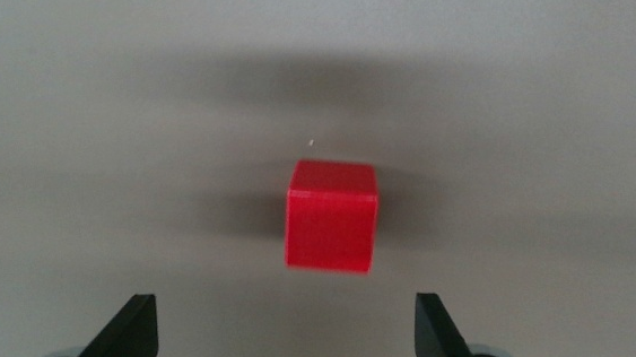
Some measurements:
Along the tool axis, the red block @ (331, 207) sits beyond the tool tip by 3.0 in.
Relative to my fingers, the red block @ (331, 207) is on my right.
